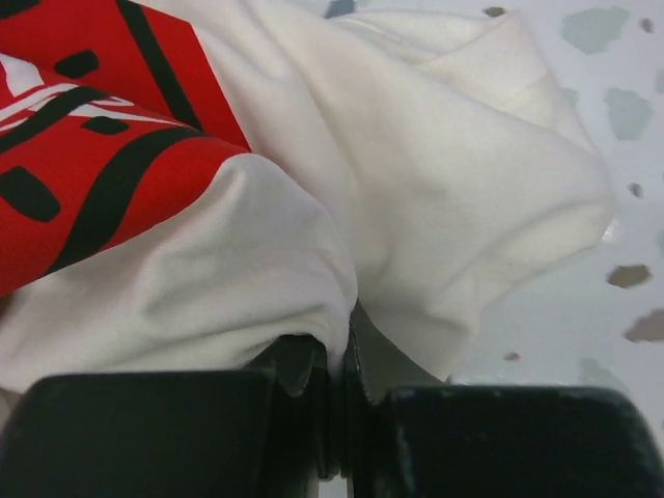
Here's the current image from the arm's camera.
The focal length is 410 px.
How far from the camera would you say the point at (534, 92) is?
5.3 inches
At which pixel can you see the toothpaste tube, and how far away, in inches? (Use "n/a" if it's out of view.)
n/a
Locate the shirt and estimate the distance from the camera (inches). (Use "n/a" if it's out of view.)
(457, 176), 5.4 inches
